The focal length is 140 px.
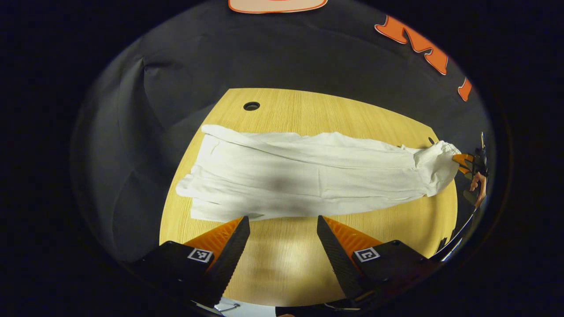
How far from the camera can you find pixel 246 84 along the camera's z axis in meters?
0.462

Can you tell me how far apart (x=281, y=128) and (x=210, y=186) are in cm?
27.7

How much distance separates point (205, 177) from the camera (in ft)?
1.042

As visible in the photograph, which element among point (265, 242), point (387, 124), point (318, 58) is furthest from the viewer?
point (387, 124)

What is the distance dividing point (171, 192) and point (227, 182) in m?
0.176

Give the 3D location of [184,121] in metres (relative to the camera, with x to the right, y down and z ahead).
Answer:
(-0.439, -0.203, 0.509)

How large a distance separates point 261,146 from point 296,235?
25.1 centimetres

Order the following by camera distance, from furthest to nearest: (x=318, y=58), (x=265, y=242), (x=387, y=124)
(x=387, y=124) > (x=318, y=58) > (x=265, y=242)

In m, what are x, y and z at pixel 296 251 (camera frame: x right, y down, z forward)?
(0.030, 0.207, 0.228)

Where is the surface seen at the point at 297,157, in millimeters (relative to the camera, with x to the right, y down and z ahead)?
(39, -9, 348)

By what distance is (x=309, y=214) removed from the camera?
273mm

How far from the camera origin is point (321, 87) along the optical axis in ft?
1.421

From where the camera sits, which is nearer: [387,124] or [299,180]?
[299,180]

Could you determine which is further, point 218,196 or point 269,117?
point 269,117

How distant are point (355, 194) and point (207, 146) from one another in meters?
0.415

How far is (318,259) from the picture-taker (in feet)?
0.705

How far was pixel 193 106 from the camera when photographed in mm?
488

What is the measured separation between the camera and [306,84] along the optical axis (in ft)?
1.414

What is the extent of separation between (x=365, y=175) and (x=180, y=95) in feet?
2.408

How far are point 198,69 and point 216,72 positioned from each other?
7.7 cm

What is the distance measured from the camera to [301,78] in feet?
1.344

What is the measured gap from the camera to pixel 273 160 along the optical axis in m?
0.350

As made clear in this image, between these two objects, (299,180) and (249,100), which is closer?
(299,180)
